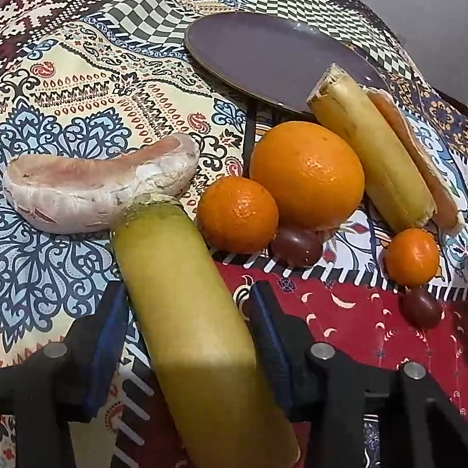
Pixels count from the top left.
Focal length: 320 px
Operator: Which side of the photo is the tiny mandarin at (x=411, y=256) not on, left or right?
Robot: Left.
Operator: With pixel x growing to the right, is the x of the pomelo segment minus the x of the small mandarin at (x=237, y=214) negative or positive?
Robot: Negative.
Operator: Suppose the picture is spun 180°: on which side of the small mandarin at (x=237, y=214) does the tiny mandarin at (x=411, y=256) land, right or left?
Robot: Left.
